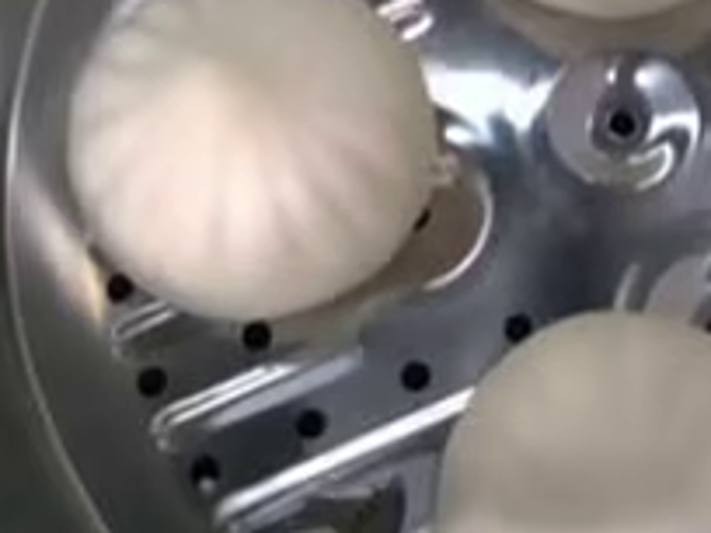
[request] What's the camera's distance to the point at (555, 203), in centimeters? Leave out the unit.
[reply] 25.5
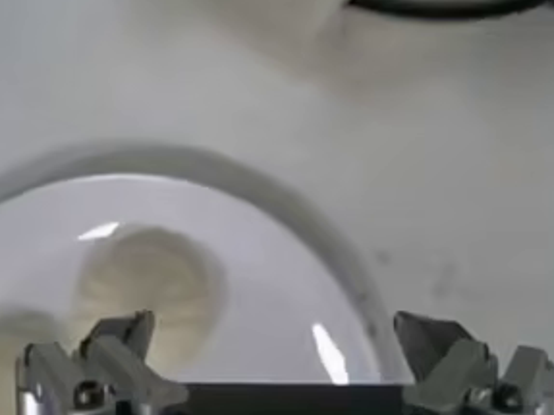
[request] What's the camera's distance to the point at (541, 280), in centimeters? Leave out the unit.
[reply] 44.0
